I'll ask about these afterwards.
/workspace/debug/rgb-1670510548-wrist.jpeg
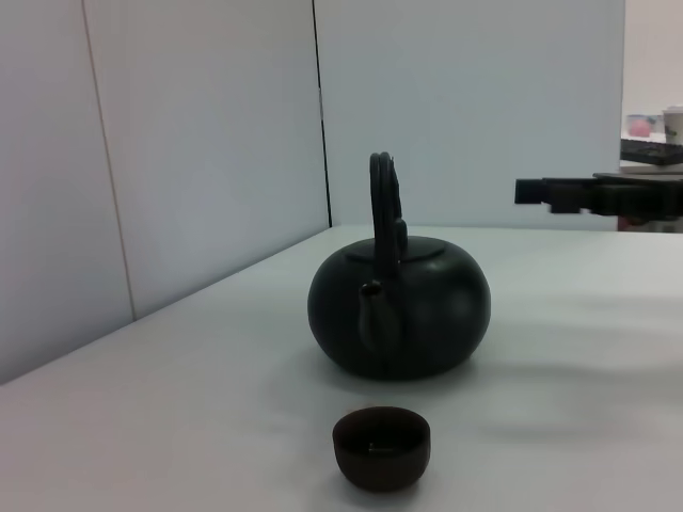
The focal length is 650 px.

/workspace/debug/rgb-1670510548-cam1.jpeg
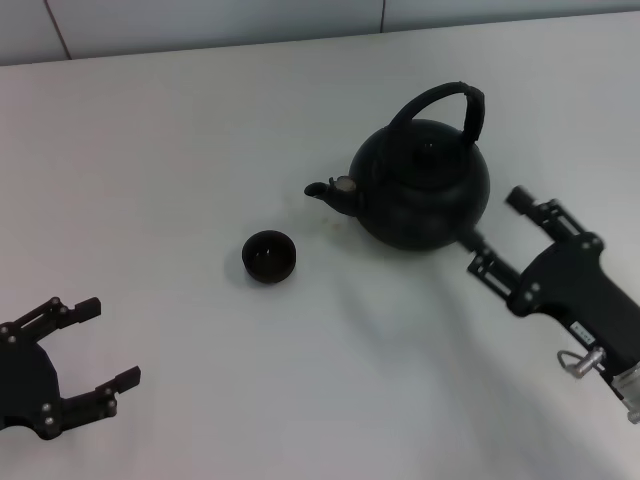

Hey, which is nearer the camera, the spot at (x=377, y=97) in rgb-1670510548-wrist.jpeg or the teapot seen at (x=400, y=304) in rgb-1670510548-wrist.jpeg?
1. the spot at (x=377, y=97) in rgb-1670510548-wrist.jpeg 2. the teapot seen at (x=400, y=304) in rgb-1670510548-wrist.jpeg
2. the teapot seen at (x=400, y=304) in rgb-1670510548-wrist.jpeg
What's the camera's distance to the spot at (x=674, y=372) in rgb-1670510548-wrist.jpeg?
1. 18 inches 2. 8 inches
1. 18 inches
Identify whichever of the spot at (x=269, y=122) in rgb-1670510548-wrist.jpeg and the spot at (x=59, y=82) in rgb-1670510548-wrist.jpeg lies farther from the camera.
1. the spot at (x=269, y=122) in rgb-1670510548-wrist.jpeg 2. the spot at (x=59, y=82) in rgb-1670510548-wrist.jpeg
1. the spot at (x=269, y=122) in rgb-1670510548-wrist.jpeg
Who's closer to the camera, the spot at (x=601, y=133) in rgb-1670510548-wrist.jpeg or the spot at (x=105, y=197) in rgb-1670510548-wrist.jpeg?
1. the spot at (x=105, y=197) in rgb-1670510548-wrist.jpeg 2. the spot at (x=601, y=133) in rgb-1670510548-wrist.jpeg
1. the spot at (x=105, y=197) in rgb-1670510548-wrist.jpeg
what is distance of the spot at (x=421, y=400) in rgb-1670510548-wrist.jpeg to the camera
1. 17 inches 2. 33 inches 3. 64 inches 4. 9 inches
1. 17 inches
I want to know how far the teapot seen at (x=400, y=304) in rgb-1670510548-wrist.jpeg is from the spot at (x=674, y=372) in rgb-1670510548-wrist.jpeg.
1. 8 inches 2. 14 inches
1. 8 inches
